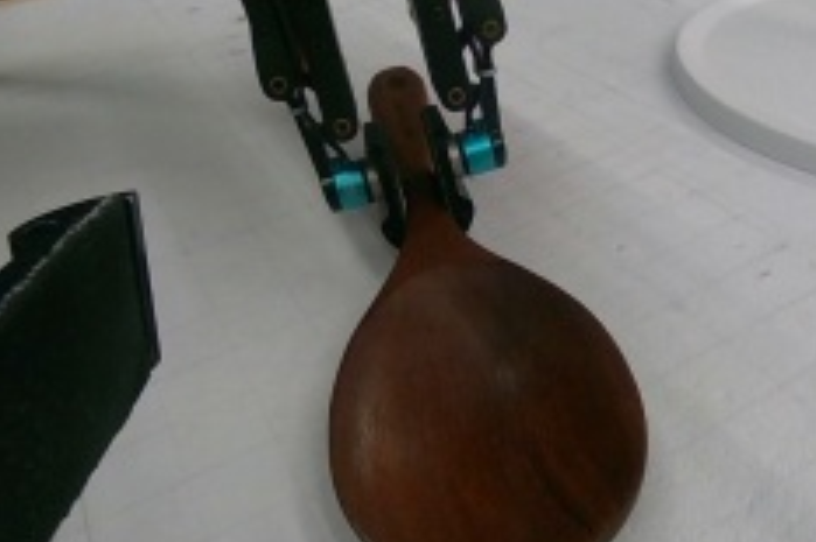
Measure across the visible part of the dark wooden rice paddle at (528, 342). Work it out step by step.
True span ≈ 6.7 cm
Edge pixels: (361, 321), (622, 354)
Span in pixels = √((622 − 361)² + (354 − 321)²) = 263 px
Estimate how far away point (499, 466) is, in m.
0.168
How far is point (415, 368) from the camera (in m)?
0.189
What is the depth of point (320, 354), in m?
0.224
